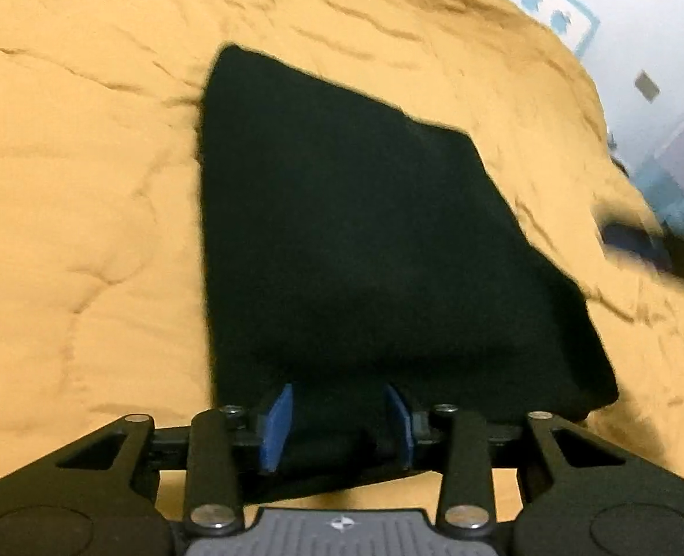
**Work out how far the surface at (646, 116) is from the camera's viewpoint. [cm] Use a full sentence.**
The camera sees the surface at (646, 116) at a depth of 180.6 cm.

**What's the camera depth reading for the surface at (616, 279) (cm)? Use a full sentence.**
Looking through the camera, the surface at (616, 279) is about 54.8 cm away.

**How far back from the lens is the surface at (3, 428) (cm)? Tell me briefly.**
The surface at (3, 428) is at a depth of 12.6 cm.

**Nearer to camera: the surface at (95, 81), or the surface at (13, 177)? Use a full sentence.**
When the surface at (95, 81) and the surface at (13, 177) are compared by distance to the camera, the closer is the surface at (13, 177).

